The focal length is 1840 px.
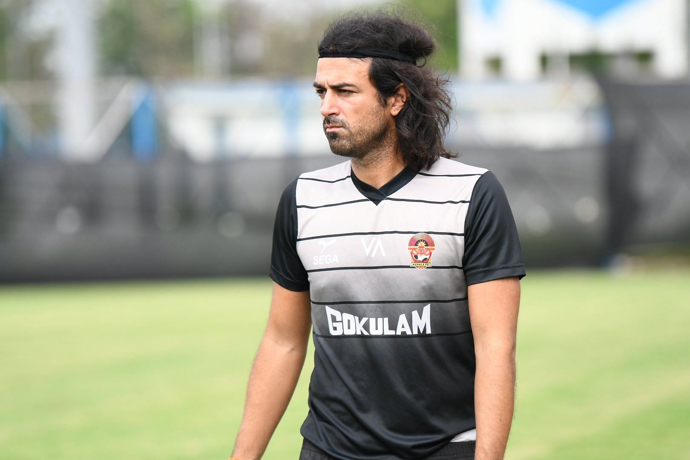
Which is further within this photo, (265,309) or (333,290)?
(265,309)

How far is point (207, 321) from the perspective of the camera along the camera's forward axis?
22375 millimetres

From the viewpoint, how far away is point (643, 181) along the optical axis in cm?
3016

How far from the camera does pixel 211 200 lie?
30141mm

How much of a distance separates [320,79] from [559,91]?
3082cm

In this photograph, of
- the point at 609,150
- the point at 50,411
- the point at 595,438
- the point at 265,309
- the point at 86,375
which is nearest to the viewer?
the point at 595,438

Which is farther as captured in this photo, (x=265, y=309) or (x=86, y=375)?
(x=265, y=309)

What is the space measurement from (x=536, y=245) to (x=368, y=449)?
24618 mm

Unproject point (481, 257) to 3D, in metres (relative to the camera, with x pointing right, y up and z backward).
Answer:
(0.41, -0.08, -5.51)

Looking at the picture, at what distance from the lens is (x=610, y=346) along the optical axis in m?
17.9

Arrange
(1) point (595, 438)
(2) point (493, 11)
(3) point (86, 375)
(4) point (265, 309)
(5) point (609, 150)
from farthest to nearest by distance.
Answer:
(2) point (493, 11) → (5) point (609, 150) → (4) point (265, 309) → (3) point (86, 375) → (1) point (595, 438)

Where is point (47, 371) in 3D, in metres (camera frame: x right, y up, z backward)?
(-2.74, -1.30, -16.98)

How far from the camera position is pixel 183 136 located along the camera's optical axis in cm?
4900

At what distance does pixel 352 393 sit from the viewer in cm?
576

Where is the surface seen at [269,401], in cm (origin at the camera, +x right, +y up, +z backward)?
(-25, -58, -619)

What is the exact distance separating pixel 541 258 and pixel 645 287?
384cm

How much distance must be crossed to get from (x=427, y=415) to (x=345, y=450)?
280 millimetres

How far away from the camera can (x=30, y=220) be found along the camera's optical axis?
29500 mm

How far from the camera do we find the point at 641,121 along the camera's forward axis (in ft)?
100

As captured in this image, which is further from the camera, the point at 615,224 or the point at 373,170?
the point at 615,224

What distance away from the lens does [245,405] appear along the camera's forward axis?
6168 mm

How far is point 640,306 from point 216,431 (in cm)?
1142

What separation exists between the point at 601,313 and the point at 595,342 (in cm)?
359
